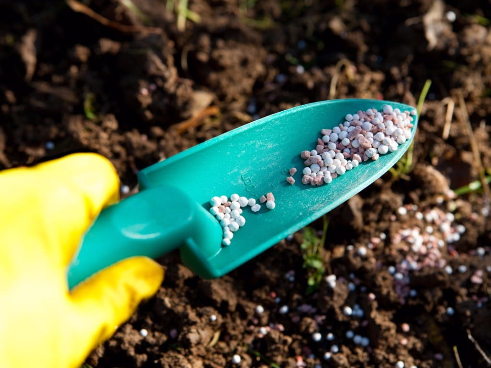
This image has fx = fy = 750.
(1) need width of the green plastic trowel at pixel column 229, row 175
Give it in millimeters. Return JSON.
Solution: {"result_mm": 76}
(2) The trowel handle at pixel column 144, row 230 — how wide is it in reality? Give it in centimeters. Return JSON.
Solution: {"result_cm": 3.6}
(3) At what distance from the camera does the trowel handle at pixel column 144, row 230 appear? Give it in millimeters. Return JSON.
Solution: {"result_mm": 415}
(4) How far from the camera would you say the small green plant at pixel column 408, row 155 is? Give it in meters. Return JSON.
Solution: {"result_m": 0.542}
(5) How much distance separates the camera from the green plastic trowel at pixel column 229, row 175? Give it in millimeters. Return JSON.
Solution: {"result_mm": 473}
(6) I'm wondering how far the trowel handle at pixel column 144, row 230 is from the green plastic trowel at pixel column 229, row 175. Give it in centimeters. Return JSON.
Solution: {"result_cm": 8.1}
